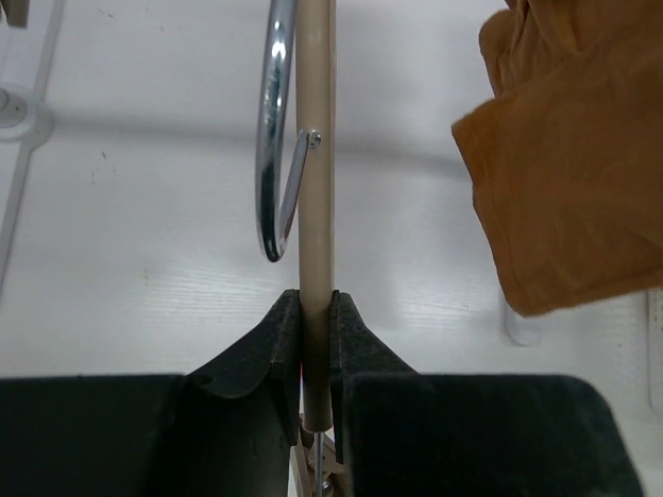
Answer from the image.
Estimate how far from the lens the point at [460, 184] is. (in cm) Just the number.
46.6

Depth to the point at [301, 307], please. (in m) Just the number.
0.127

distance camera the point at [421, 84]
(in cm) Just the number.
48.3

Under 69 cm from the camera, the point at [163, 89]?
Yes.

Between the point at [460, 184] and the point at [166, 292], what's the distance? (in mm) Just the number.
333

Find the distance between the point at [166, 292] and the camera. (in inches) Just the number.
15.9

